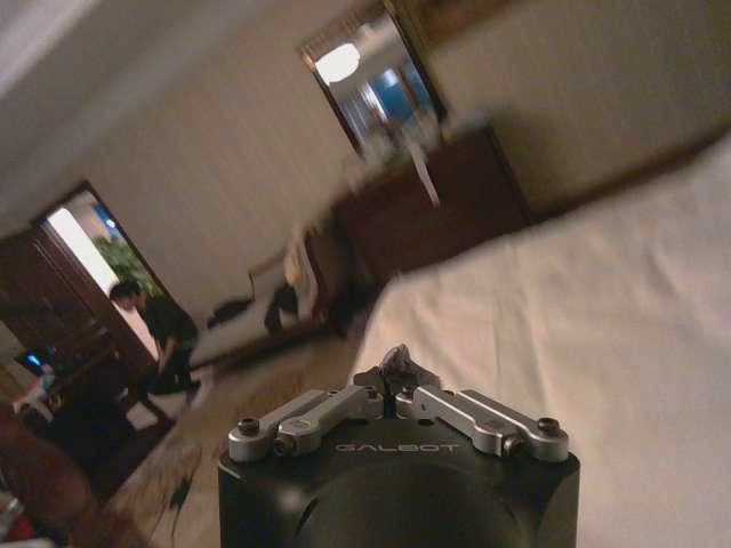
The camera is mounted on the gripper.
Pixel (73, 333) has a depth from the camera of 4.41 m.
The depth of pixel (139, 252) is 4.34 m.
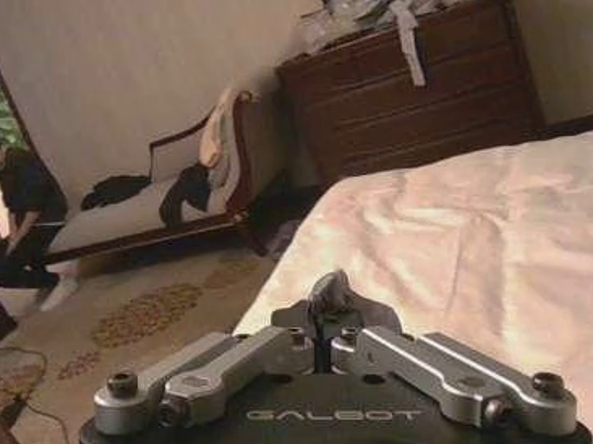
Pixel (149, 316) has a depth from the camera of 3.16 m.
The depth of pixel (360, 167) is 3.31 m.
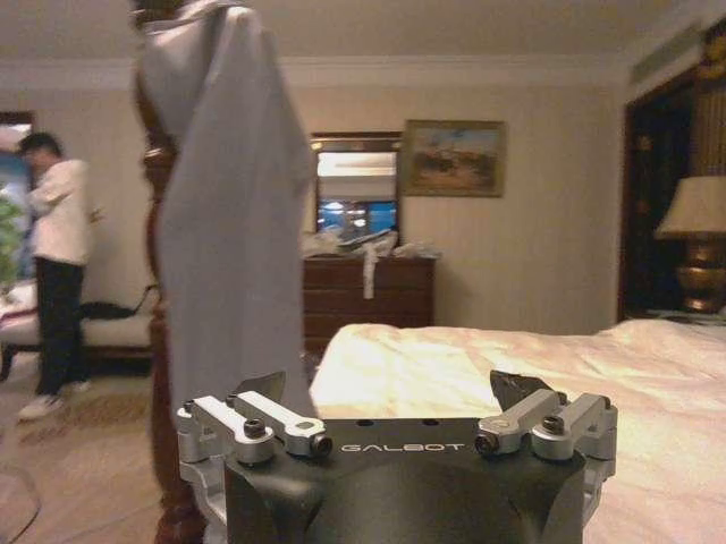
Pixel (101, 469) has a depth from the camera of 1.93 m.
The depth of pixel (664, 212) is 3.46 m.
